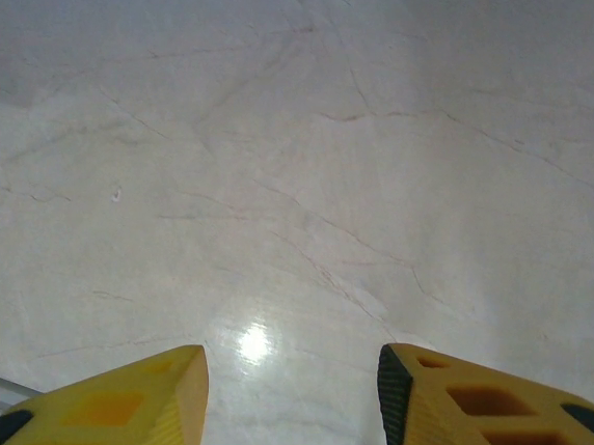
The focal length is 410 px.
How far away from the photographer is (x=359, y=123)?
8.84 inches

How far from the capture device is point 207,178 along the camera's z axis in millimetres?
249

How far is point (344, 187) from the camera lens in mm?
232

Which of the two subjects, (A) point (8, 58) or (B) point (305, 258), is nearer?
(B) point (305, 258)

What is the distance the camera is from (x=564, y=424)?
59 millimetres

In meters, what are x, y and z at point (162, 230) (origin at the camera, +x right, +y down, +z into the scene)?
(-0.087, 0.005, 0.262)

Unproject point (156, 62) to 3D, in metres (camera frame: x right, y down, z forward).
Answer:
(-0.086, -0.098, 0.244)

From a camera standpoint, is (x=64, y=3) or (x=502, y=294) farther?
(x=64, y=3)

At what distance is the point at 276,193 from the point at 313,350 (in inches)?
3.88

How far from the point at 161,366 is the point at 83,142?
0.23 m

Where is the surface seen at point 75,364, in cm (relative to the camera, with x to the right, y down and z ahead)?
(-16.2, 10.4, 29.5)

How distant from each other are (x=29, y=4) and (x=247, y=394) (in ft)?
0.96

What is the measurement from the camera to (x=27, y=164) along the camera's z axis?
0.28 meters

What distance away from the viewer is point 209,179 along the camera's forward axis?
24.9 cm

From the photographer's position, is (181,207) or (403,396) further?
(181,207)

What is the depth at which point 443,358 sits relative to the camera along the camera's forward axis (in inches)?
3.25

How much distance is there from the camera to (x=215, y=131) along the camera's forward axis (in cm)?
24.3

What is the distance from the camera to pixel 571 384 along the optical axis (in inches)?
8.78

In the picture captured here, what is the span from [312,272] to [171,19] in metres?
0.17

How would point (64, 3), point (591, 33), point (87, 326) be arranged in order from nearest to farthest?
point (591, 33), point (64, 3), point (87, 326)

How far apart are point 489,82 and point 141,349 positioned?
0.27 metres

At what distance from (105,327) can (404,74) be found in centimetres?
25.4

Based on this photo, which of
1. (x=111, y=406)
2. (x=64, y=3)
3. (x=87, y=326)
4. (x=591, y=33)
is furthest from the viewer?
(x=87, y=326)
